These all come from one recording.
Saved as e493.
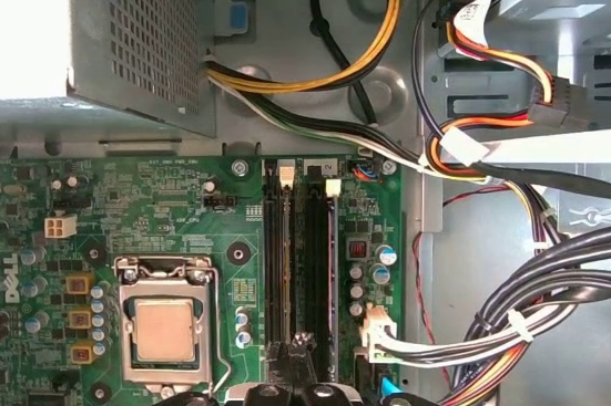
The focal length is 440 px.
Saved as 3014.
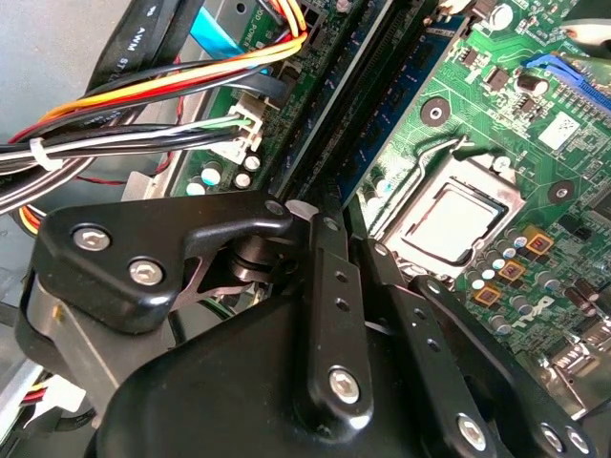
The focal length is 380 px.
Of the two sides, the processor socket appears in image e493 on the left.
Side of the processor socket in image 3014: right.
